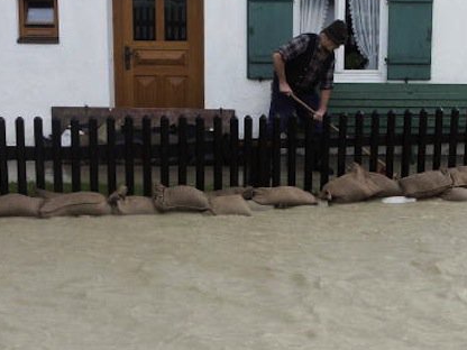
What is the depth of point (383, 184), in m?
7.477
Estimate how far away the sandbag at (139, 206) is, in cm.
684.8
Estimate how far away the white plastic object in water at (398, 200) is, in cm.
746.9
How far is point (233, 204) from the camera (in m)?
6.873
